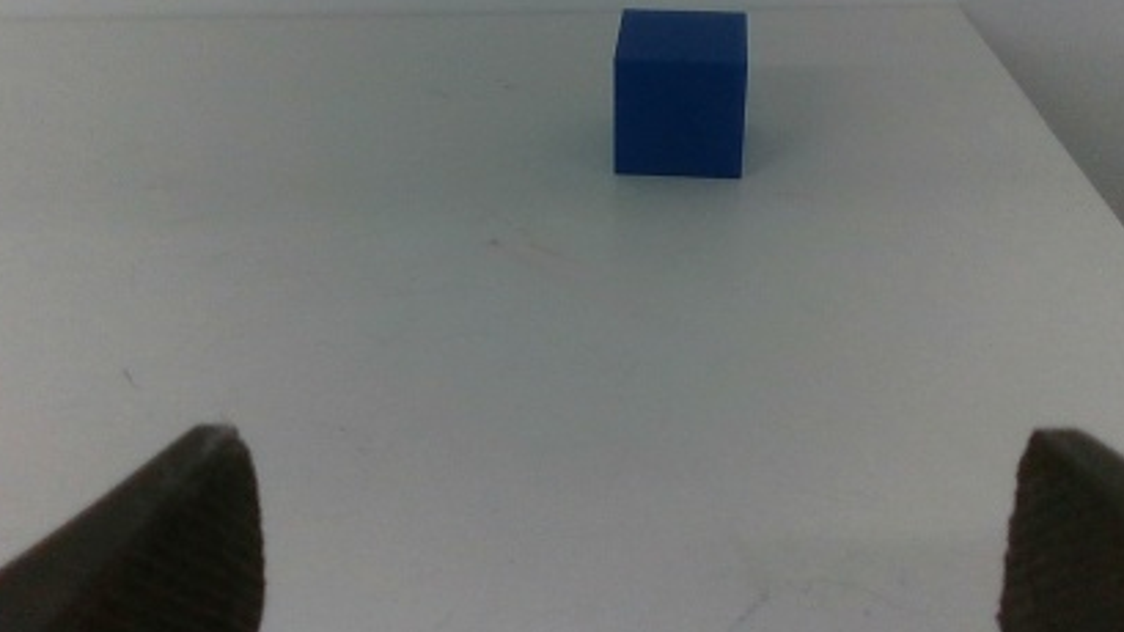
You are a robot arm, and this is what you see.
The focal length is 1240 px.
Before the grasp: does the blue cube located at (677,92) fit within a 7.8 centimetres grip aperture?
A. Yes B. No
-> A
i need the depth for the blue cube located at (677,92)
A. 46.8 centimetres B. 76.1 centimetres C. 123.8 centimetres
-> A
